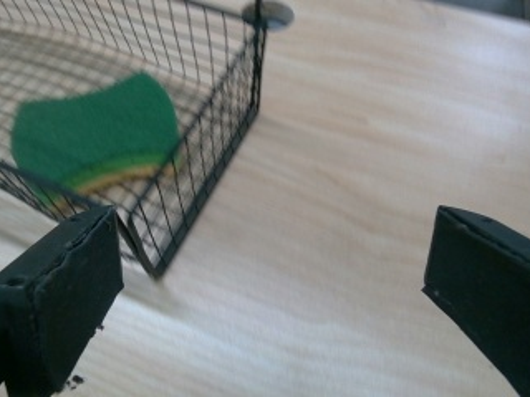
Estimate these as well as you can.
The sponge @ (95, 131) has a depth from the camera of 22.6 cm.
